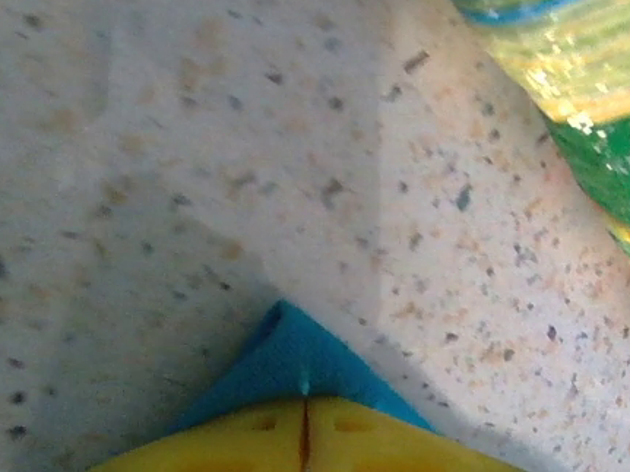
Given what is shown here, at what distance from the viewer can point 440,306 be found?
104 millimetres

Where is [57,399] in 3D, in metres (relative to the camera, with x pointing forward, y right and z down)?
(0.074, -0.034, 0.021)

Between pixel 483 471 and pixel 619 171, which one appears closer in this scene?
pixel 483 471

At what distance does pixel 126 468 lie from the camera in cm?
6.6

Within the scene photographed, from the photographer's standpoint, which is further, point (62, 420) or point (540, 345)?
point (540, 345)

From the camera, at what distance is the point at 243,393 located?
82 mm

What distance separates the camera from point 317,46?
0.254 feet

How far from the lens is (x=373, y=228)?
92mm

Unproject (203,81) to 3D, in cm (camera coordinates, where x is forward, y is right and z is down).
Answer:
(7.1, -1.4, -2.0)

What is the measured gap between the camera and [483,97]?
0.095m

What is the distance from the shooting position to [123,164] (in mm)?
69

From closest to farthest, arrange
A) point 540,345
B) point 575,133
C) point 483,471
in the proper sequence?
point 483,471 < point 575,133 < point 540,345

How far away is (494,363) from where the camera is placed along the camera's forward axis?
0.117m

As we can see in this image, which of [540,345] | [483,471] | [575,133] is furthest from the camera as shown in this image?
[540,345]

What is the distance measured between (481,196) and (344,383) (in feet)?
0.134

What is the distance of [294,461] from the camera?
0.069m

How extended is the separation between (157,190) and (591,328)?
10.5cm

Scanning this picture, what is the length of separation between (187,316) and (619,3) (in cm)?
7.0

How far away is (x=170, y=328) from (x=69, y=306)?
14 millimetres

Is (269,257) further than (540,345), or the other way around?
(540,345)

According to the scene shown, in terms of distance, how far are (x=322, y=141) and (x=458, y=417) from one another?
0.066 m

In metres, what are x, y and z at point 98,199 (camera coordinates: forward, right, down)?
(0.069, -0.027, -0.005)
